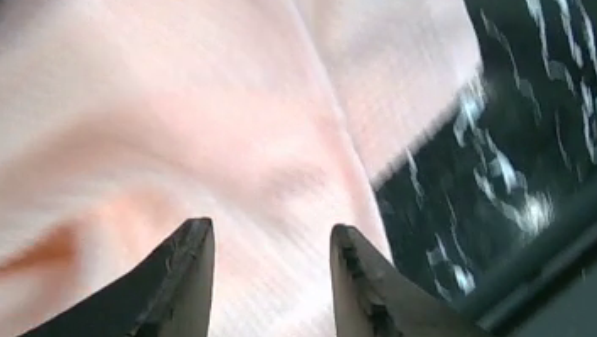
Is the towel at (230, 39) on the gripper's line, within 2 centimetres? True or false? false
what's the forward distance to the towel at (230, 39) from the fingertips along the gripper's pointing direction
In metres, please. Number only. 0.116
